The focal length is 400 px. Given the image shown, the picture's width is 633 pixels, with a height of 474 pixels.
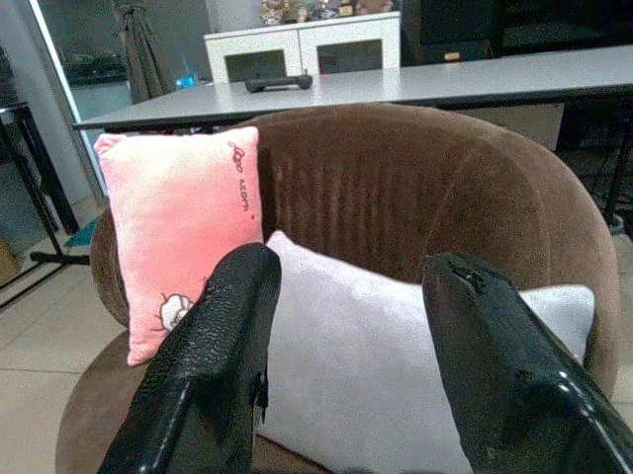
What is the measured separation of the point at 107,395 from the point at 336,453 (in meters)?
0.408

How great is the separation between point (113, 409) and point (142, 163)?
0.383 meters

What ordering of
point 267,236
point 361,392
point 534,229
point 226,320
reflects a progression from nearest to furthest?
1. point 226,320
2. point 361,392
3. point 534,229
4. point 267,236

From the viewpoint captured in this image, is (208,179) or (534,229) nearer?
(534,229)

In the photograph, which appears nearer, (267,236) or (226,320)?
(226,320)

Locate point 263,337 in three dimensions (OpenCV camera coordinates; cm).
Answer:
(-1.1, 1.9, 7.6)

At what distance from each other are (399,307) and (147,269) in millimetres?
421

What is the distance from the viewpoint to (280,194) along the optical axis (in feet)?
2.583

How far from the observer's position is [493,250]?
20.97 inches

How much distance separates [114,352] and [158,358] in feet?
2.583

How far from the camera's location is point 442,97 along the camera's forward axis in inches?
32.90

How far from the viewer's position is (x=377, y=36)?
1.391 meters

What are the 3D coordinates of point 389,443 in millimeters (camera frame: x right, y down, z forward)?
(67, 206, 400)

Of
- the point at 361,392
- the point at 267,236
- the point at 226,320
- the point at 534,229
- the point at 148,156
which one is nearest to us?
the point at 226,320

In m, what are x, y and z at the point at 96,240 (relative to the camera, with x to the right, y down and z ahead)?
(-0.420, 0.006, 0.746)

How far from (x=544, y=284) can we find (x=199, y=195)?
51.3 cm

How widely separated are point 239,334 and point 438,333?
1.88 inches

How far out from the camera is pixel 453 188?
0.631 metres

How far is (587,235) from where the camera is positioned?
480 mm

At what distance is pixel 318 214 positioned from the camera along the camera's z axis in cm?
76.5

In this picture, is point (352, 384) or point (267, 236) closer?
point (352, 384)

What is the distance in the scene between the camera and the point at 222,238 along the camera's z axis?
26.69 inches

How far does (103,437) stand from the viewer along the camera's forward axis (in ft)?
1.857
